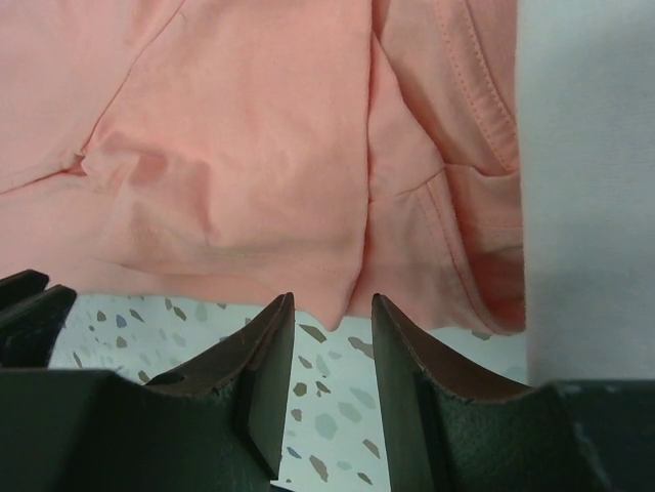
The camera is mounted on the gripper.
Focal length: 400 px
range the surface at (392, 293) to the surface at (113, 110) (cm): 19
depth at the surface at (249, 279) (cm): 23
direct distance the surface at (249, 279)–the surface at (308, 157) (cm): 9
